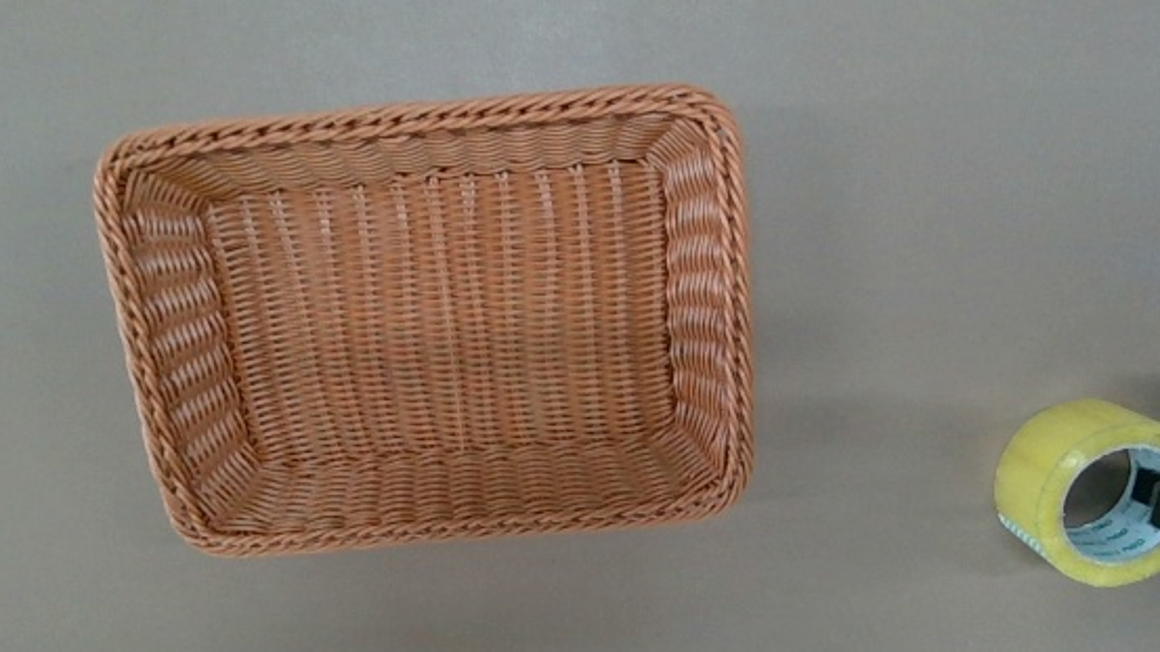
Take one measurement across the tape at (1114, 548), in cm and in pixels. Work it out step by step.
True size ≈ 10.9 cm
Opposite edges: (1065, 573), (1130, 411)
Size in the image = sqrt((1130 - 1065)^2 + (573 - 411)^2) = 175 px
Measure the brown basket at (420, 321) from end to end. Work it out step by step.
True size ≈ 33.8 cm
Opposite edges: (126, 348), (745, 296)
Size in the image = sqrt((745 - 126)^2 + (348 - 296)^2) = 621 px
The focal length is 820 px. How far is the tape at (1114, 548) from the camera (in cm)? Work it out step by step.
Depth = focal length * true size / size in the image = 820 * 10.9 / 175 = 51.1 cm
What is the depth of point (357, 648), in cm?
56.5
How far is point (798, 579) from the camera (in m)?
0.556
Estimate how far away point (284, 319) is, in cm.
49.9
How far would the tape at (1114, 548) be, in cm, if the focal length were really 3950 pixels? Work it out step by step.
Depth = focal length * true size / size in the image = 3950 * 10.9 / 175 = 246.0 cm
